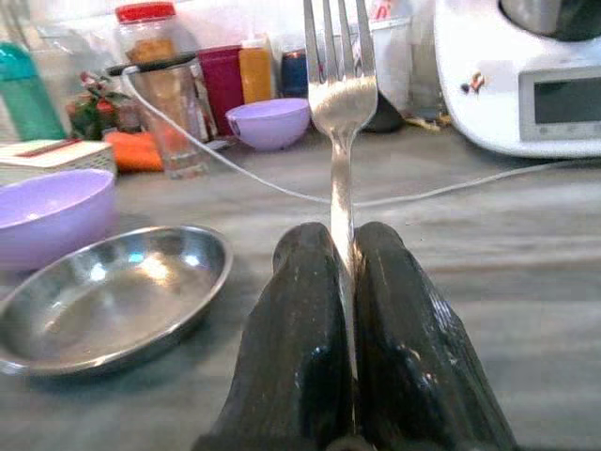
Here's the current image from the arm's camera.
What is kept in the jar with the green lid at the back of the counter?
The jar's lid is red, not green.

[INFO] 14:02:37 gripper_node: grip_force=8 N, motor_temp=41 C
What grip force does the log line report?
8 N

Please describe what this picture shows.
A black gripper holds a metal fork upright above a counter on which there are purple bowls, a shiny metal dish, various containers and a white appliance.

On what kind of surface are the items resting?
They are resting on a grey, streaked countertop.

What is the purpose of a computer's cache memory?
Cache memory stores frequently used data so that the processor can access it more quickly.

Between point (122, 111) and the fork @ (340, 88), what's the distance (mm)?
approximately 717 millimeters

